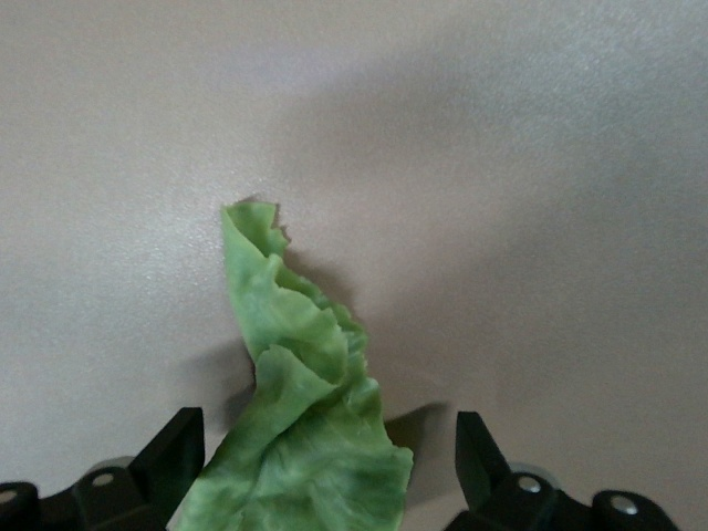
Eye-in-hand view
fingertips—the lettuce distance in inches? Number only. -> 0.8
